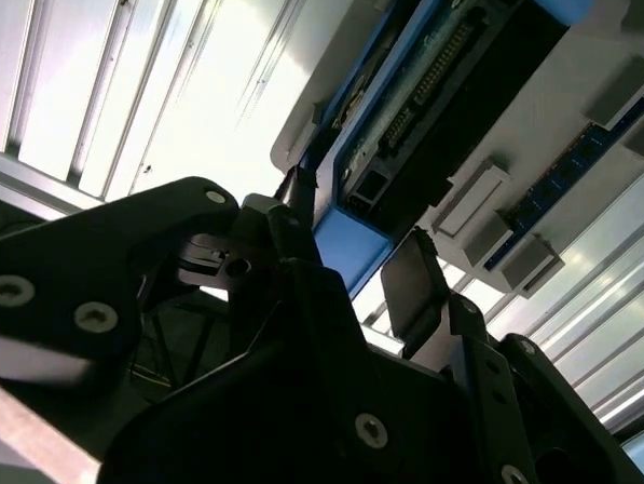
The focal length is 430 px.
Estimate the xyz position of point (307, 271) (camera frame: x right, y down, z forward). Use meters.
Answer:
(-0.003, 0.006, 0.090)

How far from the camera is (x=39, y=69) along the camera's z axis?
0.832 feet

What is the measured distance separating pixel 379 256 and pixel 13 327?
0.089m

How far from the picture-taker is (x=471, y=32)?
101 mm

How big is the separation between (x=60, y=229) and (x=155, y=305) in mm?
26

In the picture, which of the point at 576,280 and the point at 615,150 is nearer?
the point at 615,150

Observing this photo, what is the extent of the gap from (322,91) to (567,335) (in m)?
0.279

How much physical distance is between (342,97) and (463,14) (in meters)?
0.118

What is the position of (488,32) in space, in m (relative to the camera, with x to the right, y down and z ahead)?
(0.039, -0.049, 0.099)

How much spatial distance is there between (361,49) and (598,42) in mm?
129

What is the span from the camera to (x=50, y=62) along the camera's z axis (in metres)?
0.251

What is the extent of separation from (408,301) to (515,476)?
69mm

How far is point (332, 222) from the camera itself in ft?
0.395

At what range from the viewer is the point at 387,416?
0.217 ft

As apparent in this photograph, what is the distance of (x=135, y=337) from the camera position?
6.4cm

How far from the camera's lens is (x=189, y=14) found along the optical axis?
9.35 inches

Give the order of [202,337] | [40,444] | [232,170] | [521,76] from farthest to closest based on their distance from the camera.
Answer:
[202,337] → [232,170] → [521,76] → [40,444]

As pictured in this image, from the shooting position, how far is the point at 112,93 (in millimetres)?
260

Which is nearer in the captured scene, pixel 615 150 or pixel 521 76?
pixel 521 76

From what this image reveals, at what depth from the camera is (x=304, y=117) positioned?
26.0 cm

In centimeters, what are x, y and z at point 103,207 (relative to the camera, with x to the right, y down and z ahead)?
(-4.3, -0.7, 8.4)

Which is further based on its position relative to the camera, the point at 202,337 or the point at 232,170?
the point at 202,337

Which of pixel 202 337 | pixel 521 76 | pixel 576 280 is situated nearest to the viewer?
pixel 521 76
